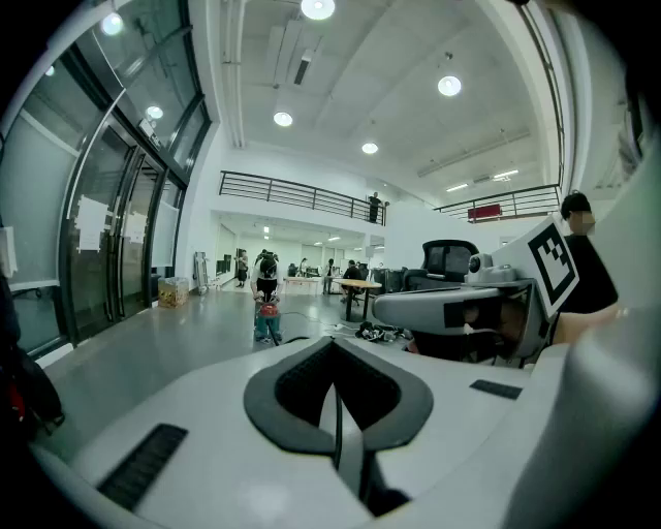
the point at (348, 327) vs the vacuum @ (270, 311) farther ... point at (348, 327)
